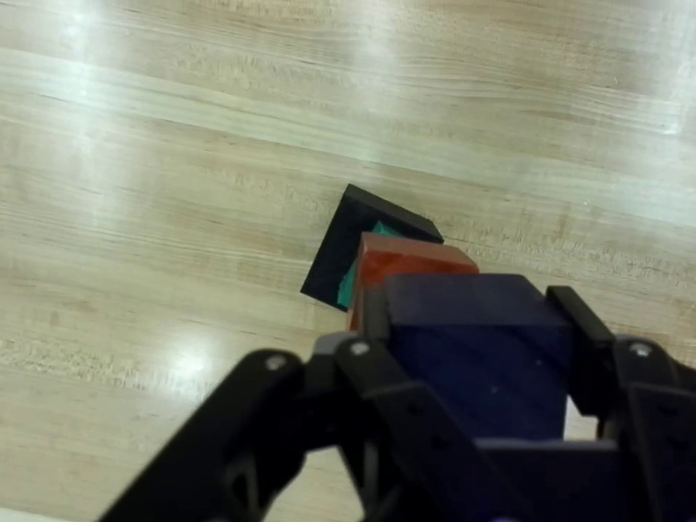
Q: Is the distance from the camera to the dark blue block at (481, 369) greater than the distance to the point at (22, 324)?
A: nope
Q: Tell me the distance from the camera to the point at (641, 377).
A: 11.1 cm
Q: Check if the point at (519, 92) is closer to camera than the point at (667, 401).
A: nope
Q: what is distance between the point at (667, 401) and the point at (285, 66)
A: 32.6 cm
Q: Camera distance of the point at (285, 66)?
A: 36.2 cm
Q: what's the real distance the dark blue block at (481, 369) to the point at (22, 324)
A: 40.4 cm
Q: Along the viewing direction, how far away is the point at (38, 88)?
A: 37.9 cm
